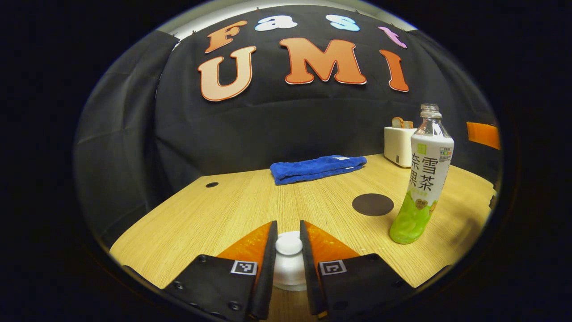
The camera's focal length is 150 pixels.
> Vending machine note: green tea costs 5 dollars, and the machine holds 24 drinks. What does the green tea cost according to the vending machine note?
The green tea costs 5 dollars.
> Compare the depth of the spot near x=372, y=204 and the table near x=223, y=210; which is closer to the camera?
The spot near x=372, y=204
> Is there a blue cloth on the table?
Yes, there is
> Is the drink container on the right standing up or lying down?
Standing upright
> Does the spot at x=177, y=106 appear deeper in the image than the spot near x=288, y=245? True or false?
True
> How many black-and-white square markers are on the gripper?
Two
